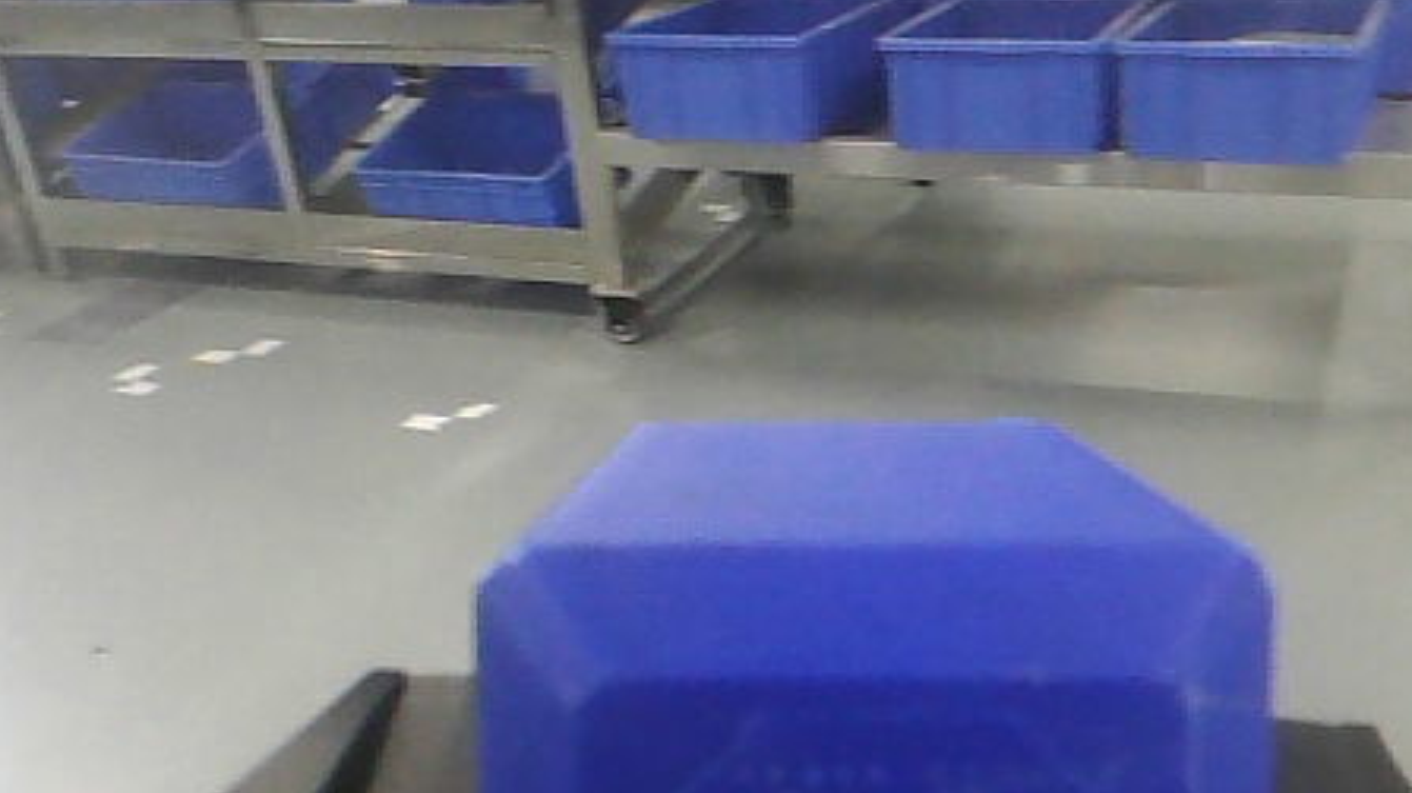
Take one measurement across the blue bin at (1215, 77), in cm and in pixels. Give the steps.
True size ≈ 34.4 cm
Edges: (1122, 77), (1375, 77)
Size in the image = 1375 - 1122 = 253 px
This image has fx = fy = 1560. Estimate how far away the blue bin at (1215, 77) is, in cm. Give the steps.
Distance = focal length * true size / size in the image = 1560 * 34.4 / 253 = 212.1 cm
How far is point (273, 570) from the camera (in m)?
2.169
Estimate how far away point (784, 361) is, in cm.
268.0
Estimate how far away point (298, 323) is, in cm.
300.9
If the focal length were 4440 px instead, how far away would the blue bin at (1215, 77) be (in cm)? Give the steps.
Distance = focal length * true size / size in the image = 4440 * 34.4 / 253 = 603.7 cm
